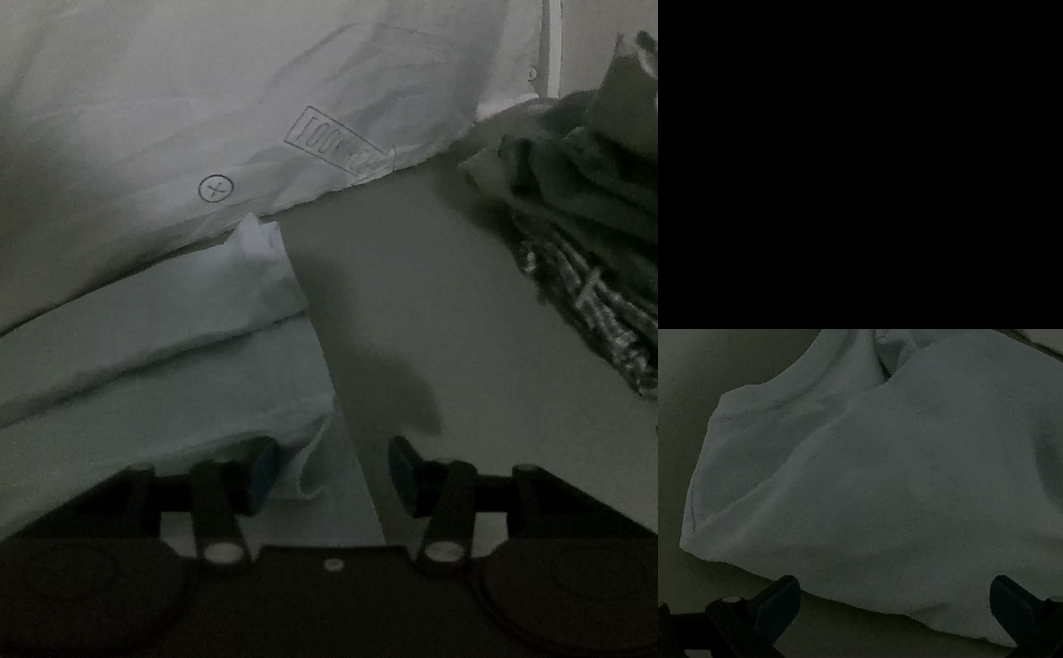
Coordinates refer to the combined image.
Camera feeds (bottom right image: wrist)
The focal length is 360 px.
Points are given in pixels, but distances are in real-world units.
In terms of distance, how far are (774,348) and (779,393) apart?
60mm

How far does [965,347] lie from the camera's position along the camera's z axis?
292mm

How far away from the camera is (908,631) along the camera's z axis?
193 millimetres

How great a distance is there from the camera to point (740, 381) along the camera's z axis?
259 millimetres

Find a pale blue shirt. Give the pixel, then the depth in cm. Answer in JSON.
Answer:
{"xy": [943, 456], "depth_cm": 21.5}

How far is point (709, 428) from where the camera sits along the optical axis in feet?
0.759

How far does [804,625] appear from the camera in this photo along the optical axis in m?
0.188

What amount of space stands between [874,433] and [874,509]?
52 millimetres

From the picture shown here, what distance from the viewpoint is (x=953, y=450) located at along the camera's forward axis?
8.63 inches

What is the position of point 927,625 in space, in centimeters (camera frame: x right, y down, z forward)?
(3.7, 7.6, 19.2)

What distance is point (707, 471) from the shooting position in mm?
219

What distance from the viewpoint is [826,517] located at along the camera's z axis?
19.6 cm

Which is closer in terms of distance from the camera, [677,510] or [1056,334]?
[677,510]

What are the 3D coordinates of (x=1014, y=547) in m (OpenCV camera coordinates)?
(0.092, 0.033, 0.197)

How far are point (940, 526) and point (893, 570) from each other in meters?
0.036

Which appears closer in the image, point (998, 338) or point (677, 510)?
point (677, 510)

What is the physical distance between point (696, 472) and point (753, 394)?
2.82 inches

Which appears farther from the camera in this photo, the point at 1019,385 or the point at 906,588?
the point at 1019,385
